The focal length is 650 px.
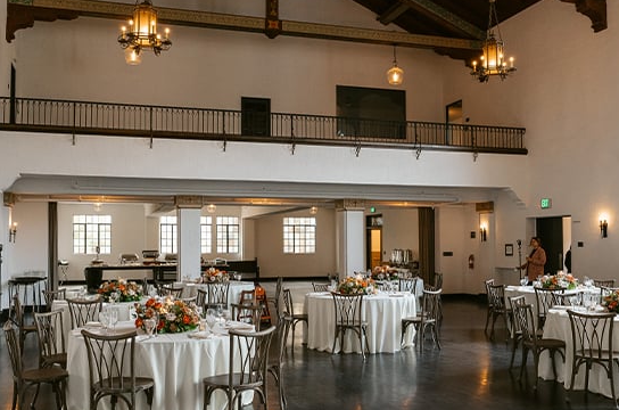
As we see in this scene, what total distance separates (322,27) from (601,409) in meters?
12.1

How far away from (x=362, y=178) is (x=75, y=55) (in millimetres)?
7838

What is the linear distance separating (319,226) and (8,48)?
1567 cm

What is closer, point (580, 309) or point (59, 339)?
point (580, 309)

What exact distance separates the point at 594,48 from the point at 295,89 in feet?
25.8

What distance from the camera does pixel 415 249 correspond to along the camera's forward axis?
20749mm

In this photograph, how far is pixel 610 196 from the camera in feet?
42.3

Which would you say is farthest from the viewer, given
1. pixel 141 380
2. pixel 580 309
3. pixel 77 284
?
pixel 77 284

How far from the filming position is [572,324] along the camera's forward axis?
642 centimetres

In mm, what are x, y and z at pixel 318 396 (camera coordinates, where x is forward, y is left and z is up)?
(6846, -92, -2011)

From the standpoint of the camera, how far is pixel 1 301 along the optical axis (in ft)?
48.5

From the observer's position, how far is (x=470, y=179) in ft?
49.6

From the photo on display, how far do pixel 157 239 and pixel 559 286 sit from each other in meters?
19.7

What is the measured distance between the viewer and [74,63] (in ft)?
54.3

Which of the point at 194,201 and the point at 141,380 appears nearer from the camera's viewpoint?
the point at 141,380

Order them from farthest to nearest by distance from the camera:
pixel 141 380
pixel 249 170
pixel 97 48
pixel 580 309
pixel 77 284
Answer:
pixel 77 284 > pixel 97 48 > pixel 249 170 > pixel 580 309 > pixel 141 380

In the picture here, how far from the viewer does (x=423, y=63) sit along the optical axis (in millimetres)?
19185

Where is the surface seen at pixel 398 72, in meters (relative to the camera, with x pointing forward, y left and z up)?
(15.62, -2.15, 3.18)

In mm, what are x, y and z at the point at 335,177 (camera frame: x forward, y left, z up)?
(14396, -569, 613)

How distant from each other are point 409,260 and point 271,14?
9.07 m

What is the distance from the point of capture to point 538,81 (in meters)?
15.1

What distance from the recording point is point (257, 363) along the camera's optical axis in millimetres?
5745

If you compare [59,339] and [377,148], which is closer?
[59,339]
